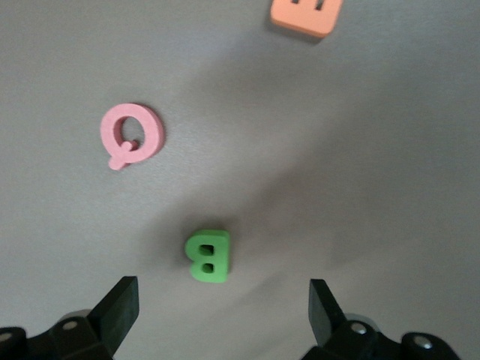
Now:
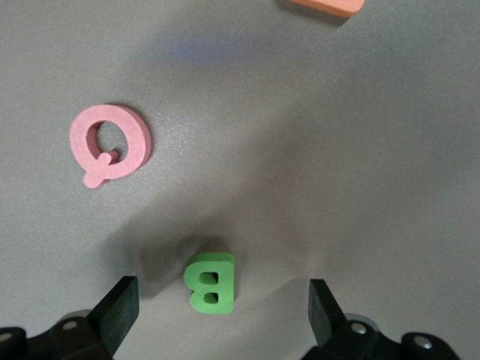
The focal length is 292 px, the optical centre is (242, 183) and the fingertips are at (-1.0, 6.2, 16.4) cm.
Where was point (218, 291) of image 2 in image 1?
[214, 262]
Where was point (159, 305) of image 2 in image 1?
[165, 274]
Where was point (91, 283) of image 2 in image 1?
[111, 253]
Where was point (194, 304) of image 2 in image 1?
[193, 273]
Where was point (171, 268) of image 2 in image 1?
[176, 241]
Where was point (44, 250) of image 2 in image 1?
[74, 222]
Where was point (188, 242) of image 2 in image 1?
[191, 219]
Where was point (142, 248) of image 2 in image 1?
[153, 223]
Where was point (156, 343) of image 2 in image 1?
[161, 308]
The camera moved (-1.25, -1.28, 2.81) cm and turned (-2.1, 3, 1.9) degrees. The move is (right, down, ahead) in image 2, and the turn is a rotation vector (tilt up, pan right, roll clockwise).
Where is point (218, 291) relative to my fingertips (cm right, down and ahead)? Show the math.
In image 1: (214, 262)
Lens distortion: small
Corrected for the turn = (214, 262) rotated by (2.1, -3, -1.9) degrees = (201, 252)
Shift in y = 252 - 291 = -39 px
Pixels from centre = 252 - 183 = 69 px
Depth = (focal length * move down - pixels from centre * move ahead) / shift = (292 * (-1.28) - 69 * 2.81) / (-39) = (-373.76 - 193.89) / (-39) = -567.65 / (-39) = 14.6 cm
Right of the camera = (x - centre x) * depth / focal length = (218 - 242) * 14.6 / 292 = -1.2 cm
Down from the camera = (y - centre y) * depth / focal length = (291 - 183) * 14.6 / 292 = 5.4 cm
From the fingertips = (right, down, depth) - fingertips = (-1.2, 5.4, 14.6) - (-1.0, 6.2, 16.4) = (-0.2, -0.8, -1.8) cm
Would the fingertips close on that exact spot? yes
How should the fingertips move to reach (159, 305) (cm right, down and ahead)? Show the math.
In image 1: (165, 274)
Lens distortion: small
Corrected for the turn = (165, 274) rotated by (2.1, -3, -1.9) degrees = (152, 266)
Shift in y = 266 - 305 = -39 px
Pixels from centre = 266 - 183 = 83 px
Depth = (focal length * move down - pixels from centre * move ahead) / shift = (292 * (-1.28) - 83 * 2.81) / (-39) = (-373.76 - 233.23) / (-39) = -606.99 / (-39) = 15.6 cm
Right of the camera = (x - centre x) * depth / focal length = (159 - 242) * 15.6 / 292 = -4.4 cm
Down from the camera = (y - centre y) * depth / focal length = (305 - 183) * 15.6 / 292 = 6.5 cm
From the fingertips = (right, down, depth) - fingertips = (-4.4, 6.5, 15.6) - (-1.0, 6.2, 16.4) = (-3.4, 0.3, -0.8) cm
Would the fingertips close on that exact spot? maybe
